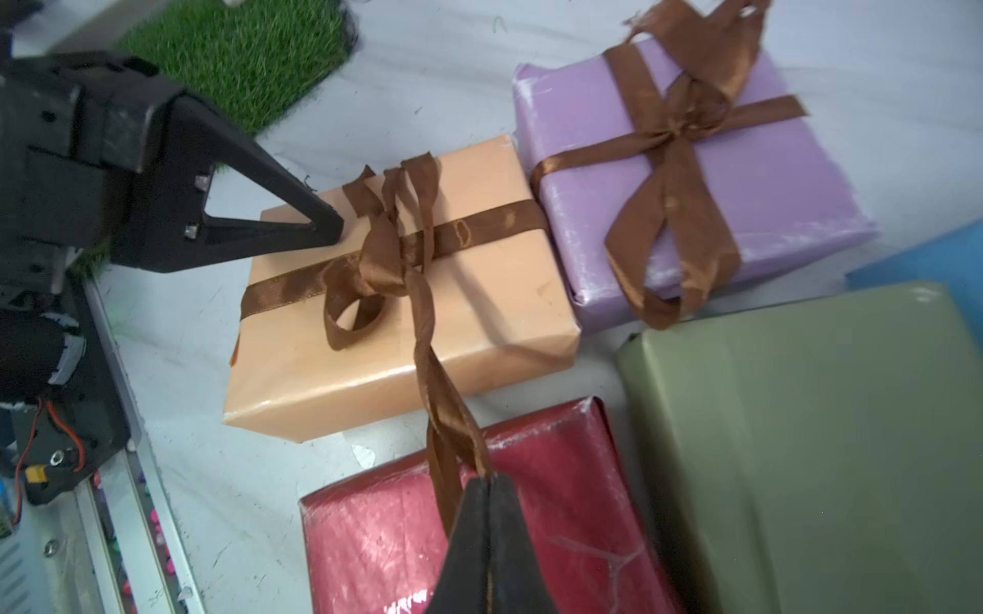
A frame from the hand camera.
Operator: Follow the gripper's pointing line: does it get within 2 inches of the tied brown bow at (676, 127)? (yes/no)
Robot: no
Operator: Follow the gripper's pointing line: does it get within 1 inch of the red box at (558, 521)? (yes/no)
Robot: no
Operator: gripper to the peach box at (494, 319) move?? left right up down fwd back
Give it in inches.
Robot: 0.1 inches right; 0.4 inches up; 3.0 inches forward
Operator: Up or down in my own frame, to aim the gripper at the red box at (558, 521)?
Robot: down
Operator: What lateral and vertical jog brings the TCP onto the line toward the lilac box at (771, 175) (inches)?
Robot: 5.2 inches right; 2.5 inches up
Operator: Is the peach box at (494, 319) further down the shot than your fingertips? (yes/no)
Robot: no
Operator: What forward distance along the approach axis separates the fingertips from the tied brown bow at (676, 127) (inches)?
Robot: about 4.9 inches
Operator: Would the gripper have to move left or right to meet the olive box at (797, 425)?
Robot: right
